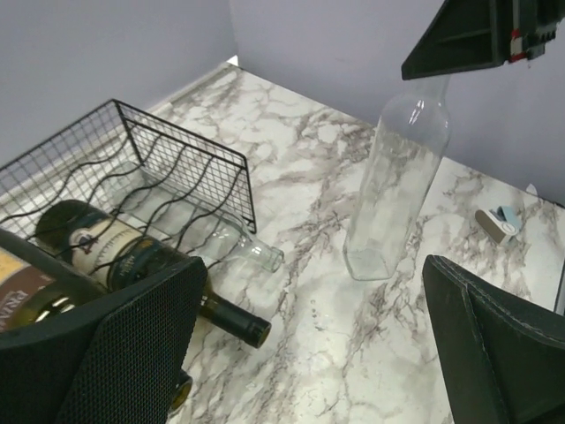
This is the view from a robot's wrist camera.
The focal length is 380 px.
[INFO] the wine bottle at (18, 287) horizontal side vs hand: Left
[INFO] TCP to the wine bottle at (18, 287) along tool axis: 54 millimeters
